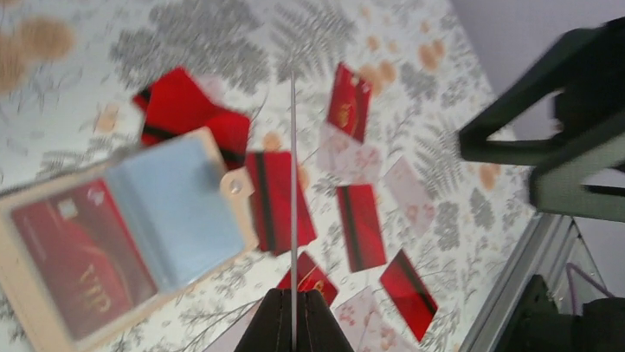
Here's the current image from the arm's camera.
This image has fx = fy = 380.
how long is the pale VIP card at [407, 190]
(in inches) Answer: Looks like 3.4 in.
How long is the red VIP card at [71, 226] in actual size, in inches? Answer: I'd put the red VIP card at [71, 226] at 3.4 in.
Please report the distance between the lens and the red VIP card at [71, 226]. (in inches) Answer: I'd estimate 9.0 in.
